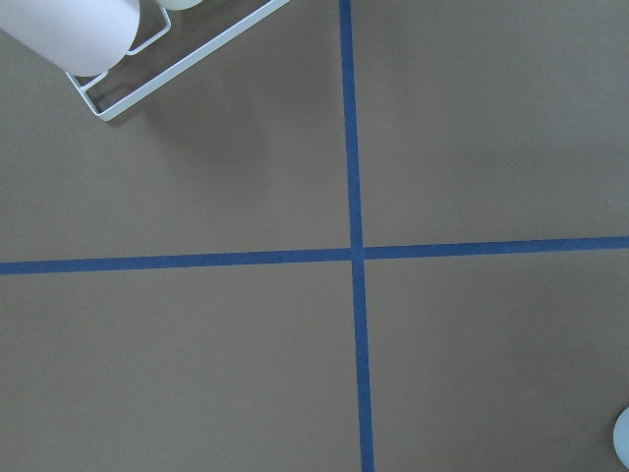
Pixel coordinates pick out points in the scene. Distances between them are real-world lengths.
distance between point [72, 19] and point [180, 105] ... 121 millimeters
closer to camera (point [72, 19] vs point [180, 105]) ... Point [72, 19]
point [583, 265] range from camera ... 369 millimeters
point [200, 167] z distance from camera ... 379 millimeters
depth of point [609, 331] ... 365 millimeters
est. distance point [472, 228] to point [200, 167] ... 229 millimeters
